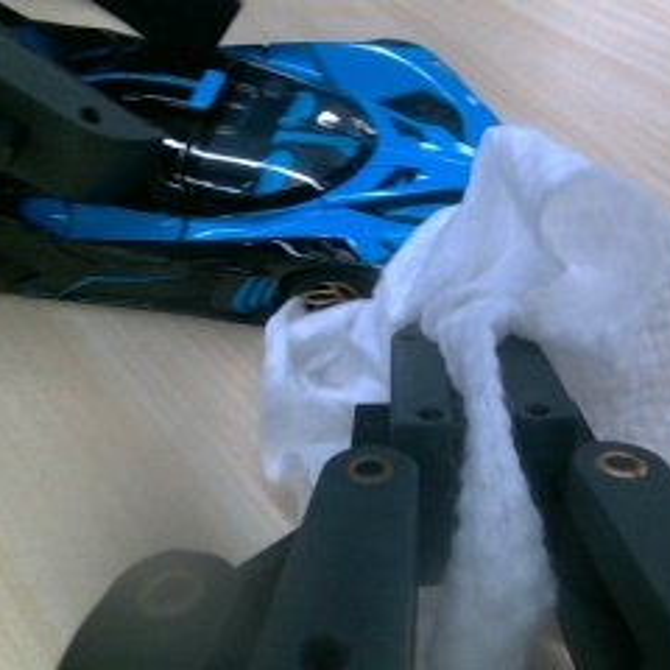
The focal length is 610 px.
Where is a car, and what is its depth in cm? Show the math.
Position in the image: (325, 132)
Opposite edges: (145, 307), (161, 45)
Apparent span = √((161 − 145)² + (307 − 45)²) = 262 px
Actual span ≈ 5.5 cm
Distance from the camera = focal length × actual span ÷ apparent span = 610 × 5.5 ÷ 262 = 12.8 cm
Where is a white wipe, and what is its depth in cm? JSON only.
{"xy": [559, 263], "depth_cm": 8.5}
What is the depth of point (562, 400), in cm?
7.4
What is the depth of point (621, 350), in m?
0.082
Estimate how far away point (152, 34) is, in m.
0.130
